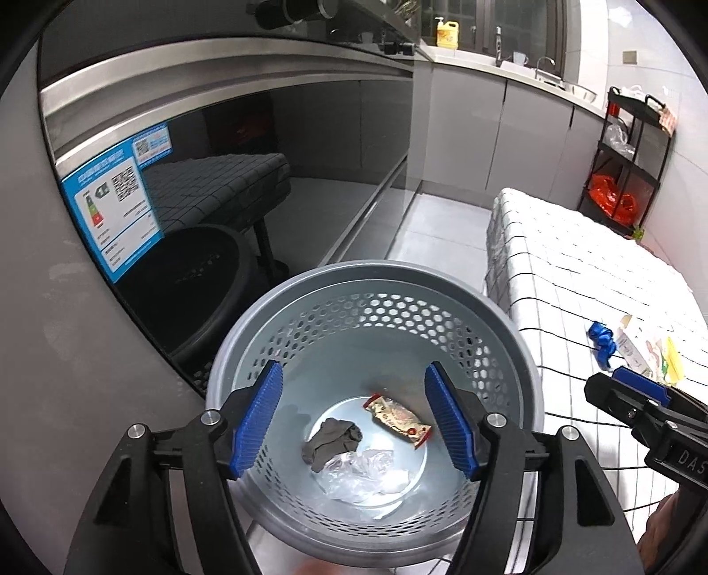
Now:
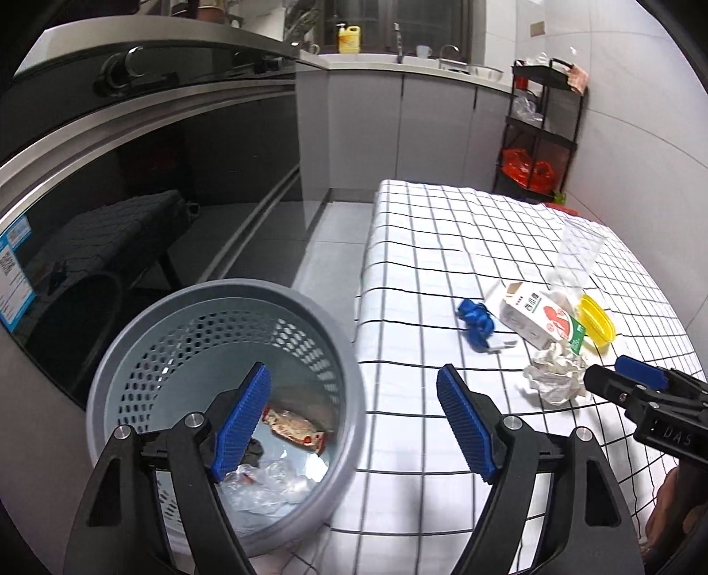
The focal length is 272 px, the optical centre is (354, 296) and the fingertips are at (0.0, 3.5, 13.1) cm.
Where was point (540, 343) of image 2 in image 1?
[640, 370]
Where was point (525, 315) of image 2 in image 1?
[634, 345]
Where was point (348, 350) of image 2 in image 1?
[529, 354]
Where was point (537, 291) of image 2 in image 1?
[641, 326]
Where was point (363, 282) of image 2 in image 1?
[513, 289]
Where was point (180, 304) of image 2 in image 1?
[338, 278]
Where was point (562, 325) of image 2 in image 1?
[655, 359]
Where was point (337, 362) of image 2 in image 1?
[520, 364]
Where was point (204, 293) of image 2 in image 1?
[368, 272]
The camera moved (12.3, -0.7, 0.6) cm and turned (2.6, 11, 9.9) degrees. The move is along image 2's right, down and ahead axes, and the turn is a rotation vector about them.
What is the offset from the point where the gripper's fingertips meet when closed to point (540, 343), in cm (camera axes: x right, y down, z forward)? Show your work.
Match in image 1: (640, 370)
Lens distortion: too large to triangulate
Depth by eye ≈ 23.0 cm
Right of the camera ≈ 19.3 cm
Down from the camera ≈ 4.8 cm
From the fingertips = (right, down, depth) − fingertips = (19.3, 4.8, 23.0) − (0.0, 3.5, 13.1) = (19.3, 1.3, 9.9) cm
Between the fingers? no
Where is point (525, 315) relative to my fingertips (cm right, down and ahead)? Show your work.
Match in image 1: (634, 345)
Lens distortion: too large to triangulate
Depth by eye ≈ 23.7 cm
Right of the camera ≈ 17.4 cm
Down from the camera ≈ 1.9 cm
From the fingertips = (right, down, depth) − fingertips = (17.4, 1.9, 23.7) − (0.0, 3.5, 13.1) = (17.4, -1.6, 10.6) cm
Between the fingers? no
